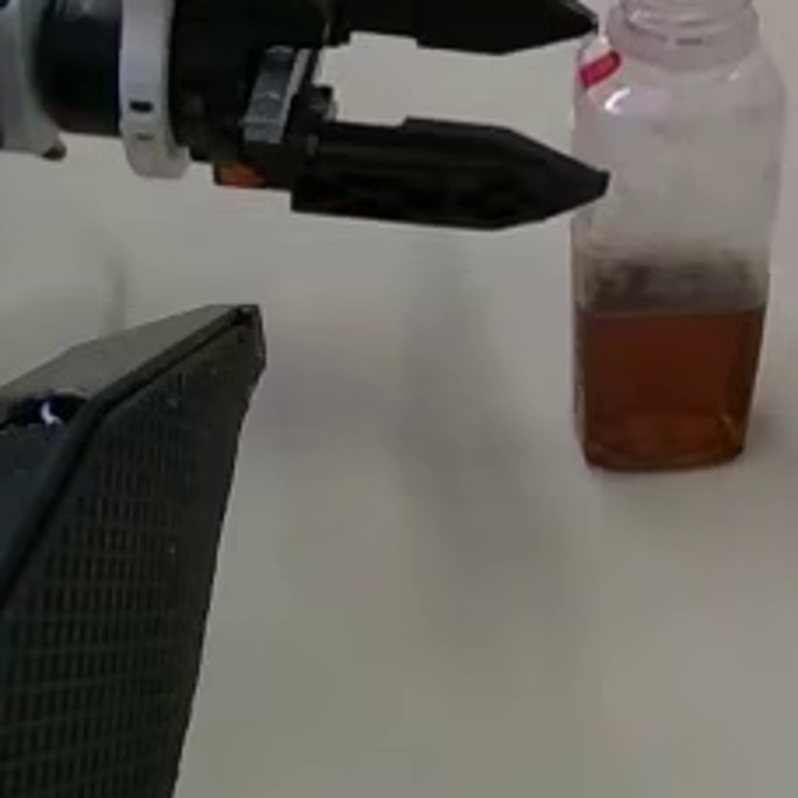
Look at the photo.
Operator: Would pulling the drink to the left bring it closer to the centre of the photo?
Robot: yes
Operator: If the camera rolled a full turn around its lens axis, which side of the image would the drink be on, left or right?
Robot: right
